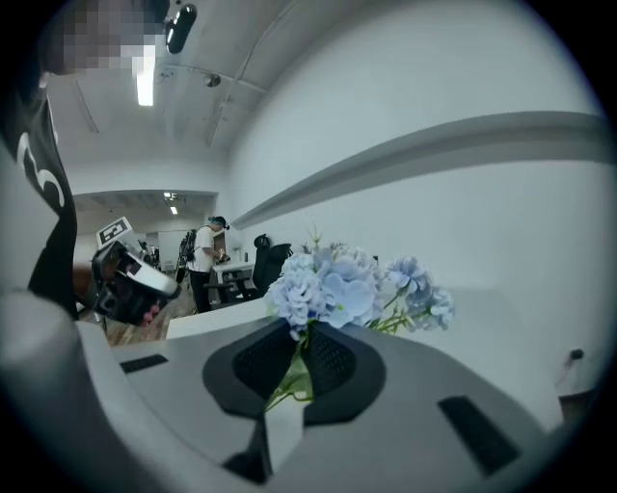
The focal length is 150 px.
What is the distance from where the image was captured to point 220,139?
6.766 feet

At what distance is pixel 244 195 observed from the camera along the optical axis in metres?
1.834

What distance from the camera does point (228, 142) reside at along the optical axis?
87.34 inches

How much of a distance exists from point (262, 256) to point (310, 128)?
1.321 meters

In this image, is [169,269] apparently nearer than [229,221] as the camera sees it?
No

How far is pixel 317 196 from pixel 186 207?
4.897 meters

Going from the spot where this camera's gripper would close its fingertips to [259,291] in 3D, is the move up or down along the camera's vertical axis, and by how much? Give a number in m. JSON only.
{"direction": "down", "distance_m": 0.379}

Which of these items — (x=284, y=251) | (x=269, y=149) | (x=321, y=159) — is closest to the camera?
(x=321, y=159)

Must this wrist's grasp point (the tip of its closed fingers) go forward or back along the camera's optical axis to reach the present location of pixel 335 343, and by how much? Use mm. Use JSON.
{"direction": "back", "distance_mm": 37}

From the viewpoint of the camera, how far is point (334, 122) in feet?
2.411

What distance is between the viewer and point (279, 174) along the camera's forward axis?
1.205m

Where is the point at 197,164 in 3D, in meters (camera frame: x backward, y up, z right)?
(-2.087, 1.483, -1.888)

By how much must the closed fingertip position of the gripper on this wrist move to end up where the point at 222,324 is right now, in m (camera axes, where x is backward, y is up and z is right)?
(-0.336, -0.226, -0.276)

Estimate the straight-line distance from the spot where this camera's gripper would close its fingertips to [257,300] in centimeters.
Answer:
63.9

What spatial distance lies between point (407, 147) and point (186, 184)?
2.953 metres

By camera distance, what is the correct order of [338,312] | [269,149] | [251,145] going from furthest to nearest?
[251,145] > [269,149] > [338,312]

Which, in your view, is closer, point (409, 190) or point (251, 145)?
point (409, 190)

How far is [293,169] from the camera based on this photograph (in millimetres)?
1055

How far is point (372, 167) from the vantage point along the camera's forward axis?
745 mm

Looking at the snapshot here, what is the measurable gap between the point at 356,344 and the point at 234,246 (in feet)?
9.222

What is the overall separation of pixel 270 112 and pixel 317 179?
3.728 feet

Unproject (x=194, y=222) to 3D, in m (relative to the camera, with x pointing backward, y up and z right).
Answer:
(-4.104, 0.766, -3.515)

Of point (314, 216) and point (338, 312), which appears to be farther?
point (314, 216)

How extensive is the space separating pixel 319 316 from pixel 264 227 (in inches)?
69.83

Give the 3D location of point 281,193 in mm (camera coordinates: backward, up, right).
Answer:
(-1225, 466, -176)

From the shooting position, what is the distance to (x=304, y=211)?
1222mm

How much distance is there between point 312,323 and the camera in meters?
0.091
